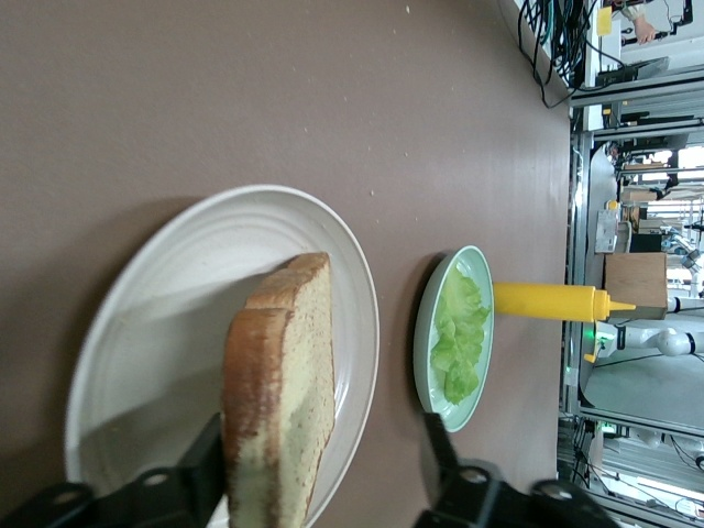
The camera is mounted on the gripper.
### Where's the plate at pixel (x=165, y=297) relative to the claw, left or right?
Left.

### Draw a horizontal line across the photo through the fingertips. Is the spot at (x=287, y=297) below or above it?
Above.

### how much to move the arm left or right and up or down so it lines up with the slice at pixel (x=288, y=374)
1.0 centimeters to the left; 3.3 centimeters up.

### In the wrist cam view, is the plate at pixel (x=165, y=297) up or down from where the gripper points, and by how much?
4.8 centimeters up.

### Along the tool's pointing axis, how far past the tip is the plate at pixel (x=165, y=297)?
Around 2.5 centimeters.

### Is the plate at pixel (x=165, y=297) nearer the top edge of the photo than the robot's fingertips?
Yes.

